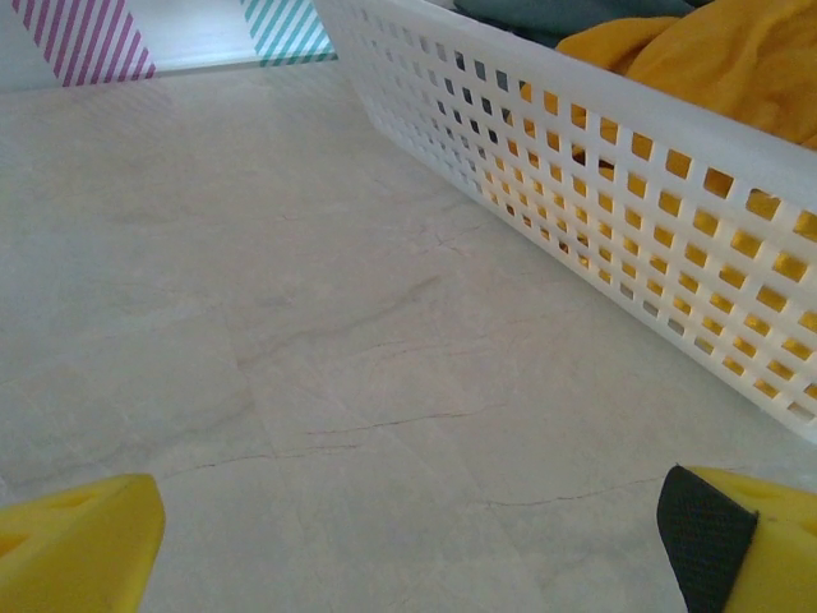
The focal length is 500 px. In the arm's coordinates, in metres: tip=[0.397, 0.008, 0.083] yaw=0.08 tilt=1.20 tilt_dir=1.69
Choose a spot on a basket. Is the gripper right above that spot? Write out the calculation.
Basket: pixel (682, 213)
Spot straight below the gripper: (431, 594)
Error right in the image ≈ 0.073 m
Error up in the image ≈ 0.070 m
Image right, in the arm's axes = (cos(yaw), sin(yaw)) = (cos(0.08), sin(0.08)) = (0.997, 0.080)
Image up, in the arm's axes = (-sin(yaw), cos(yaw)) = (-0.080, 0.997)
Move = error right · image right + error up · image up = 0.073 · (0.997, 0.080) + 0.070 · (-0.080, 0.997) = (0.067, 0.076) m
Target = tip + move = (0.397, 0.008) + (0.067, 0.076) = (0.464, 0.084) m
Distance to move = √(0.067² + 0.076²) = 0.101 m
Lined up (within 0.02 m)? 0.101 ≥ 0.02, so no
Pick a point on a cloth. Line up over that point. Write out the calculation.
Cloth: pixel (543, 22)
Spot straight below the gripper: (431, 594)
Error right in the image ≈ 0.066 m
Error up in the image ≈ 0.227 m
Image right, in the arm's axes = (cos(yaw), sin(yaw)) = (cos(0.08), sin(0.08)) = (0.997, 0.080)
Image up, in the arm's axes = (-sin(yaw), cos(yaw)) = (-0.080, 0.997)
Move = error right · image right + error up · image up = 0.066 · (0.997, 0.080) + 0.227 · (-0.080, 0.997) = (0.048, 0.232) m
Target = tip + move = (0.397, 0.008) + (0.048, 0.232) = (0.445, 0.240) m
Distance to move = √(0.048² + 0.232²) = 0.237 m
Lined up to begin with (within 0.02 m)? 0.237 ≥ 0.02, so no
